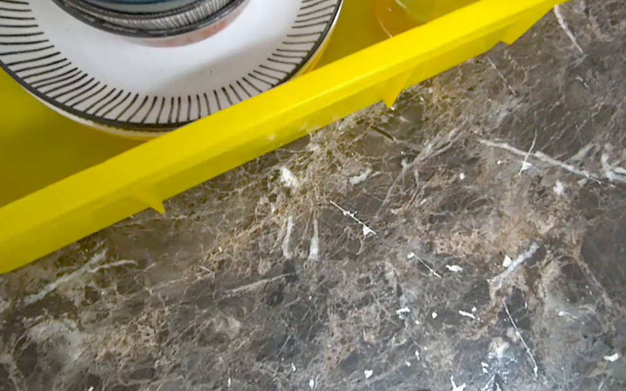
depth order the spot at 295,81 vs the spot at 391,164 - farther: The spot at 391,164
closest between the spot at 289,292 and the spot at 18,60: The spot at 18,60
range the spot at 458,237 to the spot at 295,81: 15.6 centimeters
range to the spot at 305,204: 27.9 centimeters
